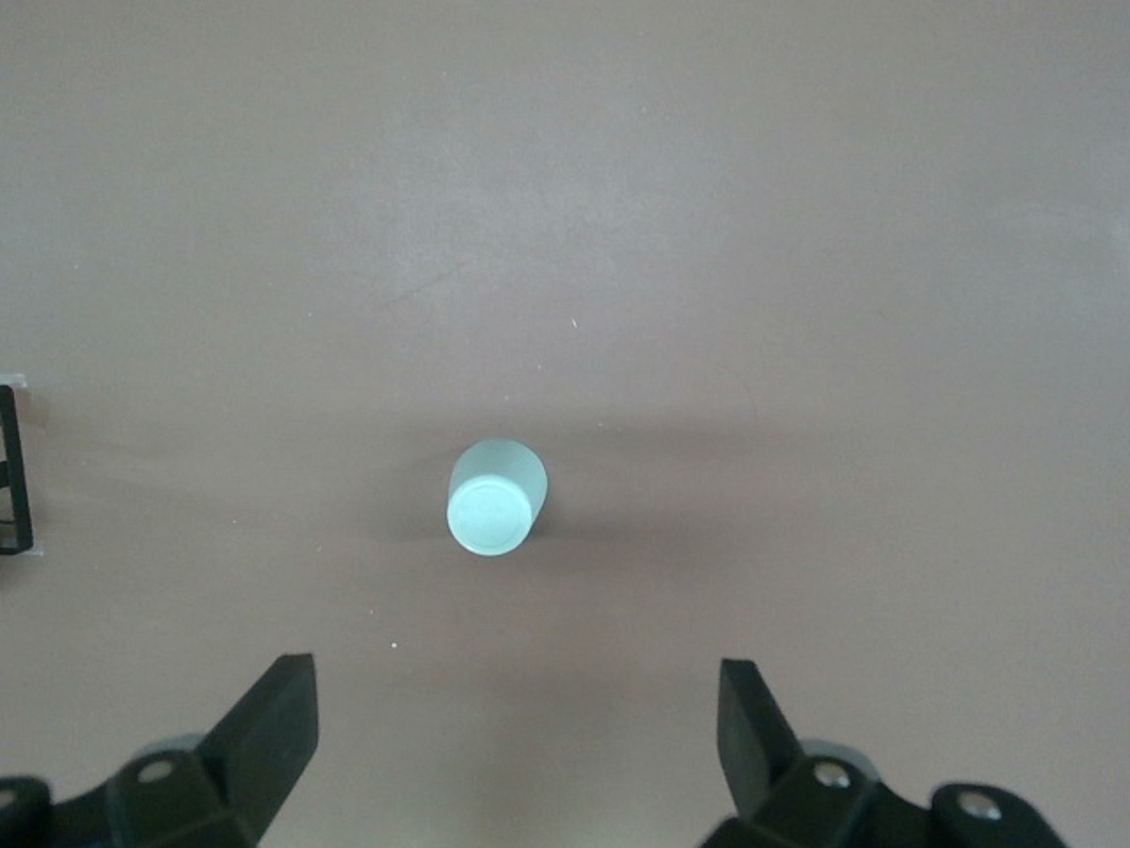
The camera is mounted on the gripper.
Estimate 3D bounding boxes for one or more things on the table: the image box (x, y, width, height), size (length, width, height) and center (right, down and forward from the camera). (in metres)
- light blue plastic cup: [447, 438, 100, 118]; [0.066, 0.064, 0.088]; [-0.050, 0.045, 0.492] m

